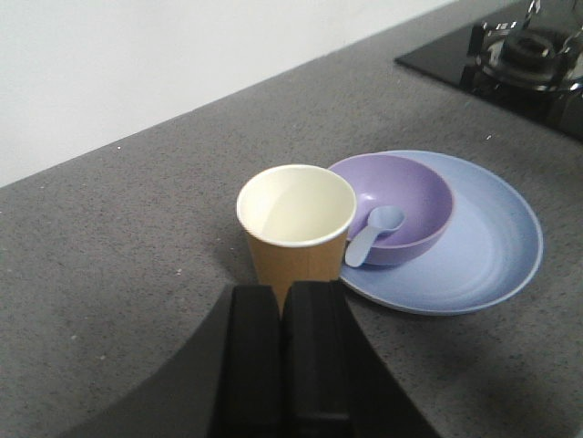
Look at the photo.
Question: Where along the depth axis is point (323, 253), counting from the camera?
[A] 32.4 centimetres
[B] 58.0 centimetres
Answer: [A]

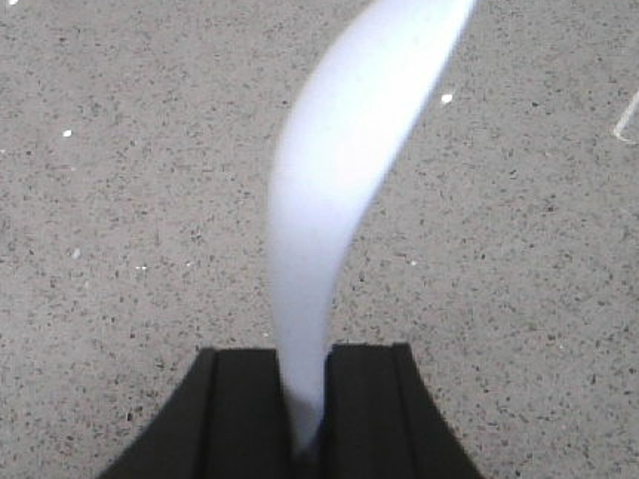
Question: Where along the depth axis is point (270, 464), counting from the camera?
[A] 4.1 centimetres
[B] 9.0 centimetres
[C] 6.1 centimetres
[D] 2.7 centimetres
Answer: [B]

